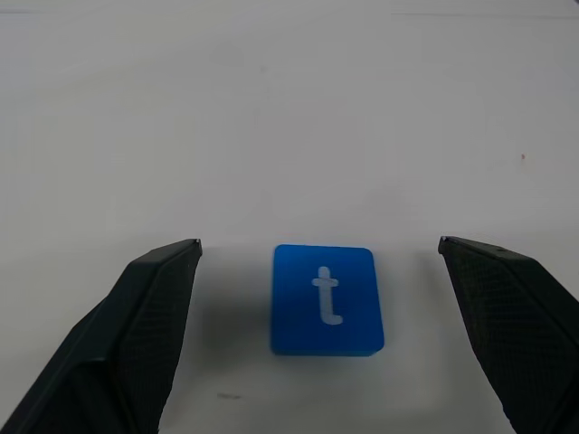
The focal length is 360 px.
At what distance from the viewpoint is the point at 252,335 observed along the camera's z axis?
0.348 ft

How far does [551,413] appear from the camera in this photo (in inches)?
2.45

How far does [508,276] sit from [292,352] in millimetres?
57

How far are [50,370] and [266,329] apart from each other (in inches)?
2.39

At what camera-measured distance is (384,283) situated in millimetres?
119

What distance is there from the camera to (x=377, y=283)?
0.120 metres

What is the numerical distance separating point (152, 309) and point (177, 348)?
1.8 cm

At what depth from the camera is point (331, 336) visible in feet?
0.326

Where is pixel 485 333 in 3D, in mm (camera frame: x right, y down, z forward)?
(45, 26, 80)

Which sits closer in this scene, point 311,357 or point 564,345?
point 564,345

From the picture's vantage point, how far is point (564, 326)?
60 mm

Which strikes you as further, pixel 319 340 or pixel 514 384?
pixel 319 340

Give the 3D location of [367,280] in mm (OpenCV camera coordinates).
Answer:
(25, 19, 109)

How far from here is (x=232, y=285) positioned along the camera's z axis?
0.113 metres

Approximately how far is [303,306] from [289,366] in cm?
1.8

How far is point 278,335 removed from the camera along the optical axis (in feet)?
0.326

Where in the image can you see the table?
(289, 108)
